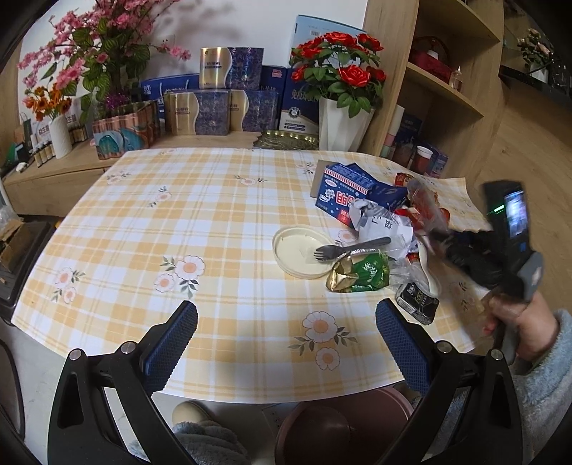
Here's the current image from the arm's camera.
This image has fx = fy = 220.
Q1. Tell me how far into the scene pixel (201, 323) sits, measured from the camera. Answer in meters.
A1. 0.211 metres.

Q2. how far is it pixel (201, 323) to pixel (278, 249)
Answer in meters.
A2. 0.145 metres.

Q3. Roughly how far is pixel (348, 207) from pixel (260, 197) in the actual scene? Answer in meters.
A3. 0.156 metres.

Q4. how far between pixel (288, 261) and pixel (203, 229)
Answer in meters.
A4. 0.135 metres.

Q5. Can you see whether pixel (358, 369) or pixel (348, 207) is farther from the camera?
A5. Pixel (348, 207).

